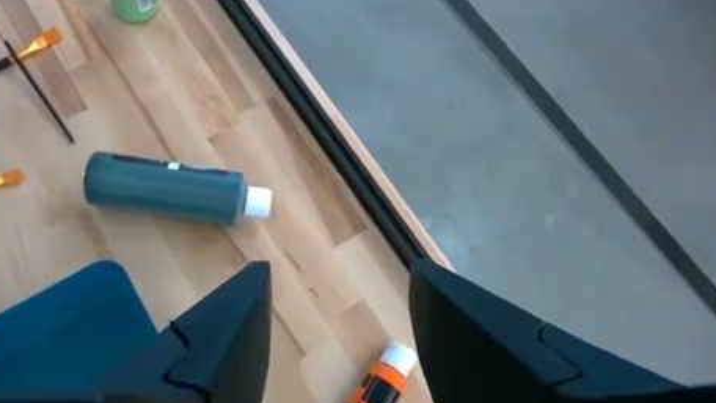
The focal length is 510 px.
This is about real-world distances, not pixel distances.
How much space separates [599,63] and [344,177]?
5.697ft

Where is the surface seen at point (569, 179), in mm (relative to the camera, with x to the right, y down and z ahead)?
(668, -71, 1709)

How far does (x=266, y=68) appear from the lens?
556 millimetres

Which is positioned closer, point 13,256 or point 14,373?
point 14,373

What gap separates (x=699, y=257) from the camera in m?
1.709

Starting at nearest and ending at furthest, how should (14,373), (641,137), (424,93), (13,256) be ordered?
(14,373) < (13,256) < (424,93) < (641,137)

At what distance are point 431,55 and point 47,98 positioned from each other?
1458mm

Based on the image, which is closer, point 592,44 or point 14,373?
point 14,373

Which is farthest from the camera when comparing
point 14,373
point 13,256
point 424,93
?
point 424,93

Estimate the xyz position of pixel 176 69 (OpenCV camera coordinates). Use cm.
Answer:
(-19.5, -14.2, 52.9)

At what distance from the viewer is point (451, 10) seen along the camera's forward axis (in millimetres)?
1878

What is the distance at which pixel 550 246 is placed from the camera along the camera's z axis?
5.231 ft

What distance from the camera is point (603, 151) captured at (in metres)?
1.789

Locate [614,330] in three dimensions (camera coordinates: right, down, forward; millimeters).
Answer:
(726, 367, 1536)

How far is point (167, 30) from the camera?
54.5cm

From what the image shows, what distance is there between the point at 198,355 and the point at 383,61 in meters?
1.723

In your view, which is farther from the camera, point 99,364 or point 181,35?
point 181,35

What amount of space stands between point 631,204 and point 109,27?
5.473ft

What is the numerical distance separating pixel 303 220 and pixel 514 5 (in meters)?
1.760

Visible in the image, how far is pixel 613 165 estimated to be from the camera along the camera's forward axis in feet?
5.824

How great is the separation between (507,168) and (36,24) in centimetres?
141.6

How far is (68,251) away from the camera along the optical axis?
434 mm

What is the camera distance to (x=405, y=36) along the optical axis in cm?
178.1
